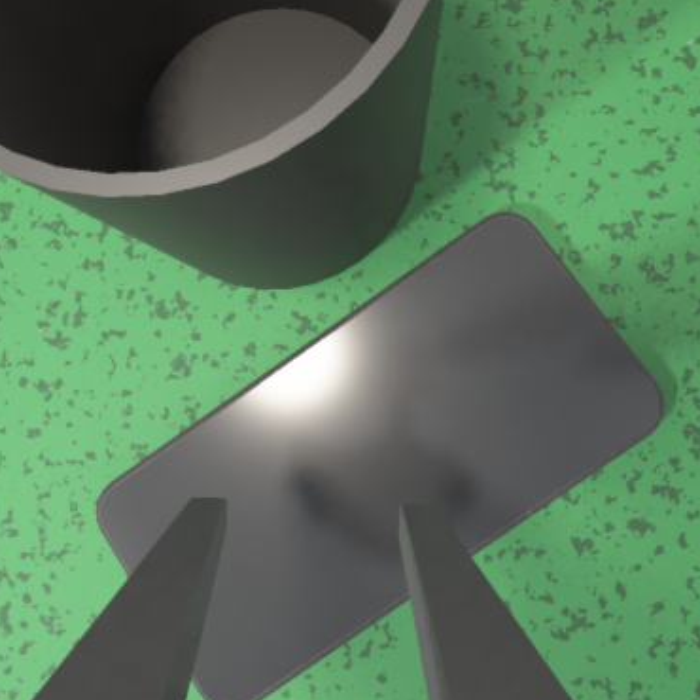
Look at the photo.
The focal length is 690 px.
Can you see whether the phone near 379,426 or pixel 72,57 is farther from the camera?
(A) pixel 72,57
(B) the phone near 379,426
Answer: (B)
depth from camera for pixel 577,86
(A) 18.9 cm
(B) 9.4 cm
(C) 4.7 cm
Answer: (A)
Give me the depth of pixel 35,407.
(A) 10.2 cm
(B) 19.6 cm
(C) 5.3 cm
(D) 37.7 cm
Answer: (B)
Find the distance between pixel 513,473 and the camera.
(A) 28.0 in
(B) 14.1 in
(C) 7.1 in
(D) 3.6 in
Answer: (C)
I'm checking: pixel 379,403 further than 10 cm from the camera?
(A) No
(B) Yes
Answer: (B)
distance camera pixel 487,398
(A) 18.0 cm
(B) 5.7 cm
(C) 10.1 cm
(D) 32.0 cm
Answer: (A)
